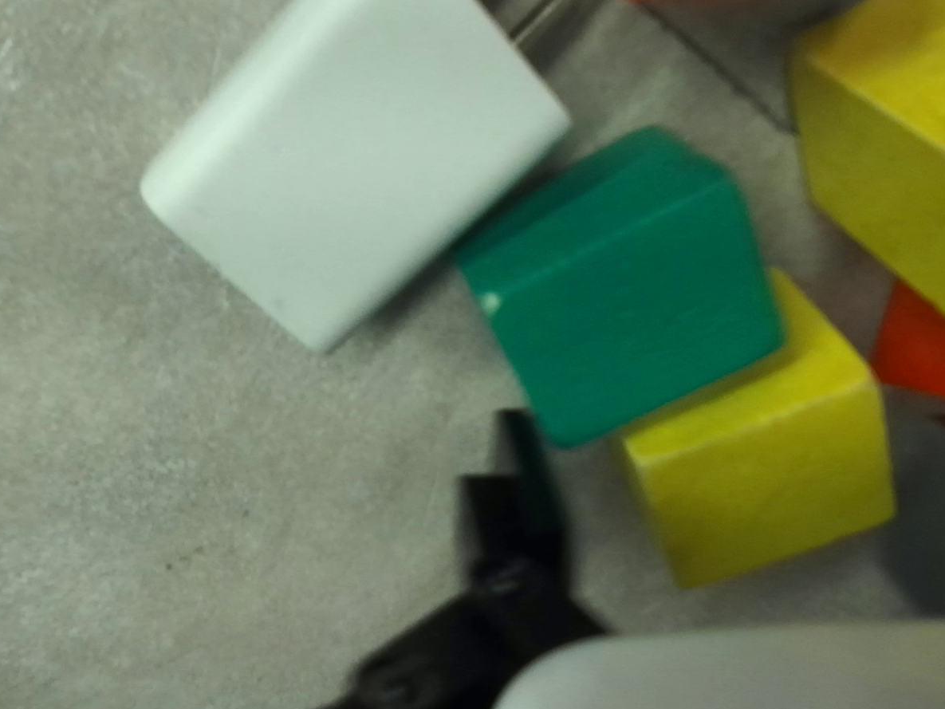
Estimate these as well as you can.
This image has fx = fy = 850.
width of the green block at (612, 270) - 39 mm
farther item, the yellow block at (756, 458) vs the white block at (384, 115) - the yellow block
